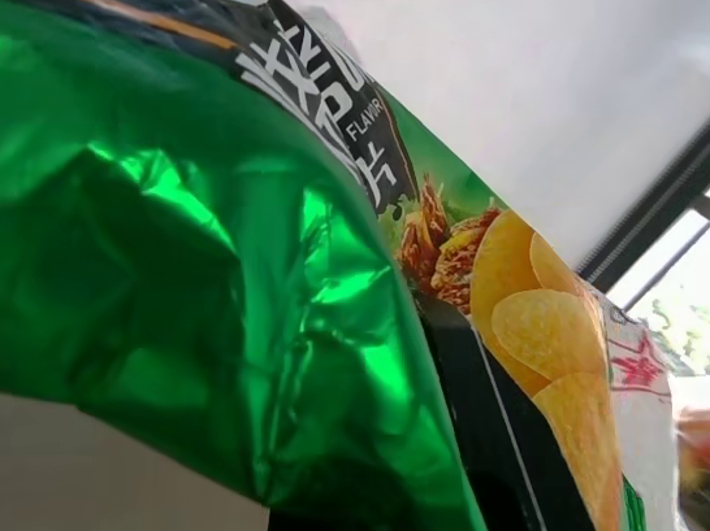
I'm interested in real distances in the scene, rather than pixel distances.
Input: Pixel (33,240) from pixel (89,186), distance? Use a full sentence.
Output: In the real scene, pixel (33,240) and pixel (89,186) are separated by 0.009 m, point to point.
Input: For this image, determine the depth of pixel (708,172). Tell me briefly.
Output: Pixel (708,172) appears at a camera distance of 0.765 m.
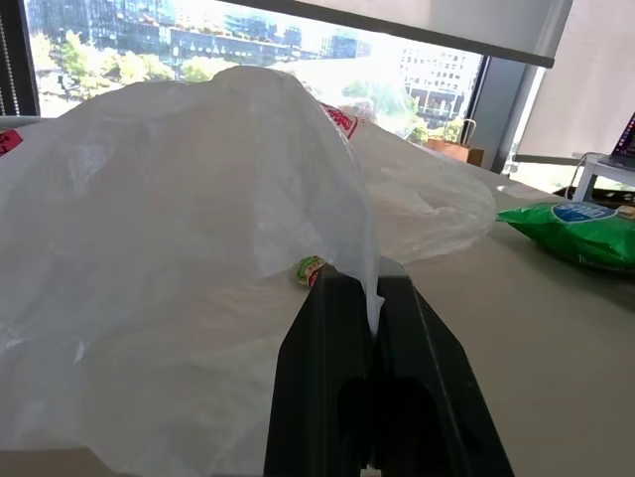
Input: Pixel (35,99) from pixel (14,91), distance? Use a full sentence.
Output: In the real scene, pixel (35,99) and pixel (14,91) are separated by 0.034 m, point to point.
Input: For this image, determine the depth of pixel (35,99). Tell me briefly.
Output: Pixel (35,99) appears at a camera distance of 0.669 m.
